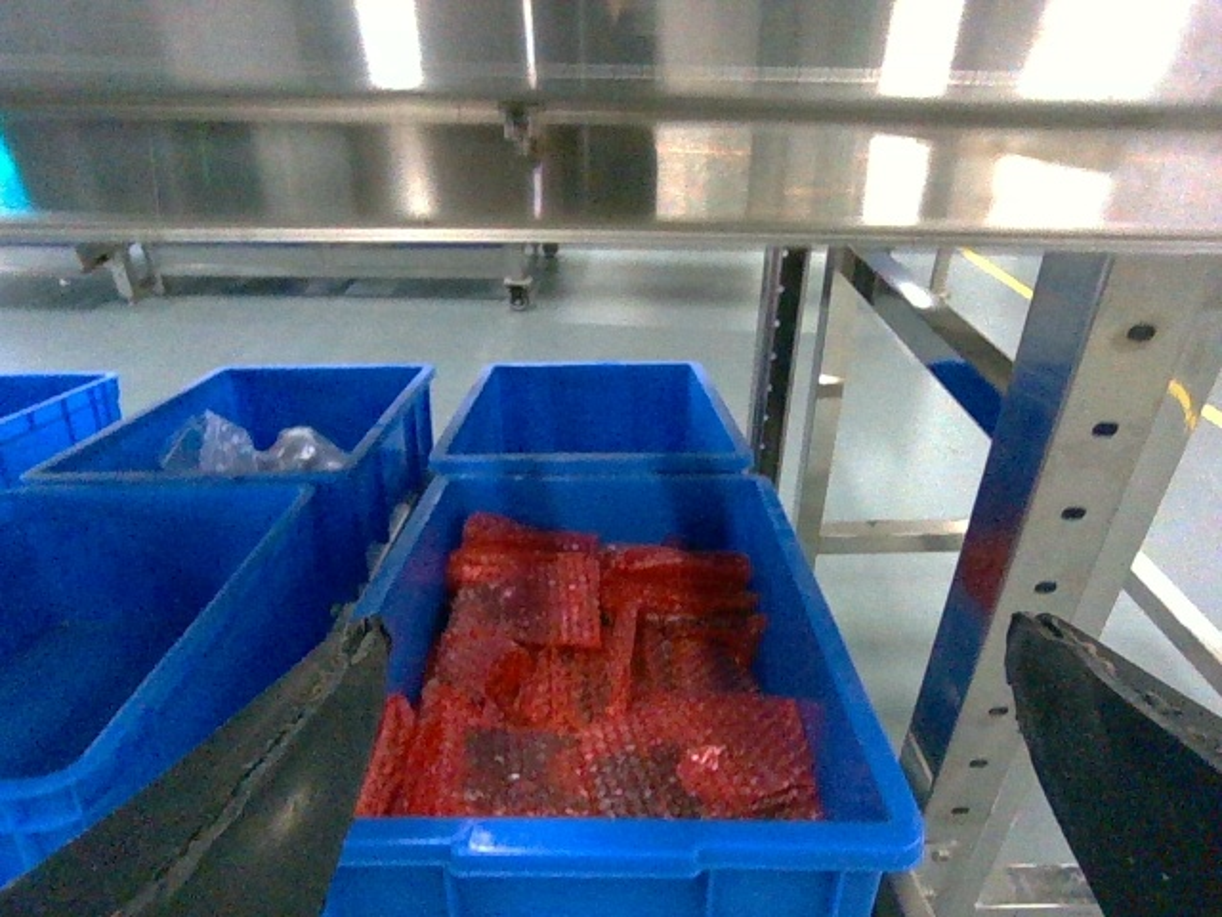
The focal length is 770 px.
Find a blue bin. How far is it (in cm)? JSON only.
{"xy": [531, 419], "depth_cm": 124.5}
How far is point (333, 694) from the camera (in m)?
0.08
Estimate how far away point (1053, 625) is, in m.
0.10
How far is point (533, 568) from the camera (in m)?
0.73
